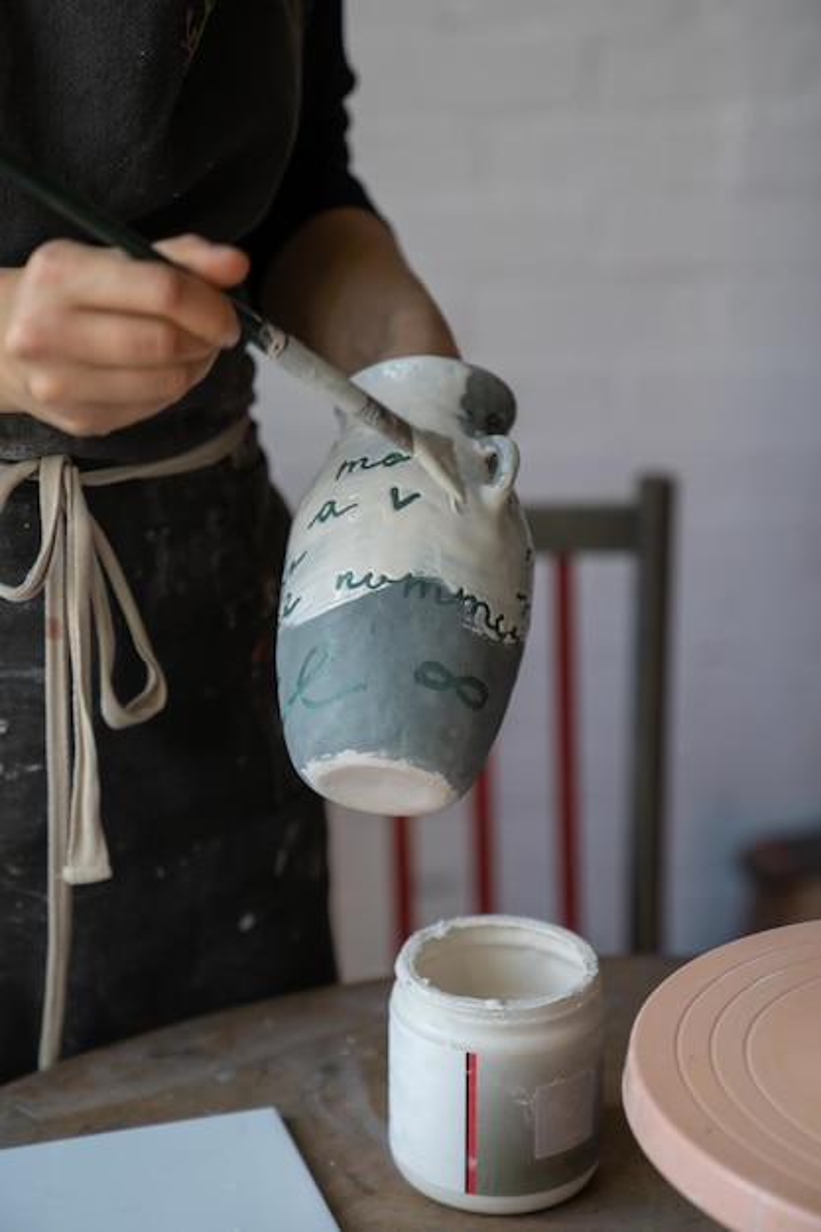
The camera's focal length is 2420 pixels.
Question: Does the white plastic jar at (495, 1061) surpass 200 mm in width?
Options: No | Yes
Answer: No

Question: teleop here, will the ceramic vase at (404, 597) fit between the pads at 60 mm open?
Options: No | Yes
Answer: No

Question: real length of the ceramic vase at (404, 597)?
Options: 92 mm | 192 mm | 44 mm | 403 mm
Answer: 192 mm

